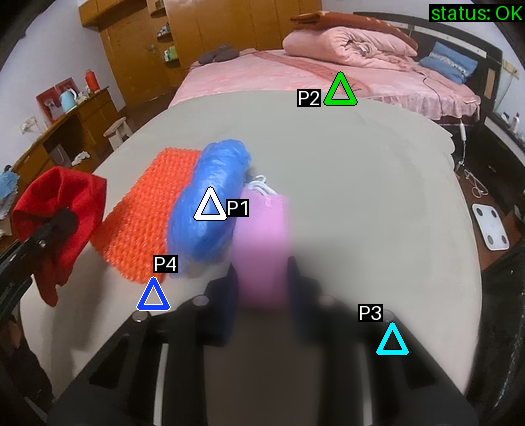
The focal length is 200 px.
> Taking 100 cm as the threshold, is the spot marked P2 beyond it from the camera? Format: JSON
{"estimate": false}
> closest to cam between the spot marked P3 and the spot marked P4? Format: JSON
{"estimate": "spot marked P3"}
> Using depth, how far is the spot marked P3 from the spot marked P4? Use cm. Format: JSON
{"estimate_cm": 14.9}
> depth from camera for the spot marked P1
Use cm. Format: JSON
{"estimate_cm": 11.3}
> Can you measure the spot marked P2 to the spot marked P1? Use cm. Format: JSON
{"estimate_cm": 67.4}
